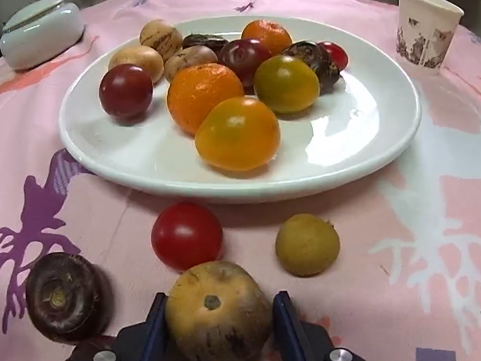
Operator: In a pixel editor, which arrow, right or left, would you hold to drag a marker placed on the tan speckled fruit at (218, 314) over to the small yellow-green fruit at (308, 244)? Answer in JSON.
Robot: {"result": "right"}
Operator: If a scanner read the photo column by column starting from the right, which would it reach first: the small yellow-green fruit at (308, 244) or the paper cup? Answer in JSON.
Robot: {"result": "the paper cup"}
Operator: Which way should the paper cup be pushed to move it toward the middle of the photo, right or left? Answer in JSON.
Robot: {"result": "left"}
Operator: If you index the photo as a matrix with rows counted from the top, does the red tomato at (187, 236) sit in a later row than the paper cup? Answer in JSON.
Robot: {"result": "yes"}
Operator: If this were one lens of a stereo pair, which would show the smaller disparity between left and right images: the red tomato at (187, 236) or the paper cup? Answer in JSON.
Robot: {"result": "the paper cup"}
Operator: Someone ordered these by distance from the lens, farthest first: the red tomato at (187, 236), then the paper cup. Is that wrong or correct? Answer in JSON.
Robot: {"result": "wrong"}
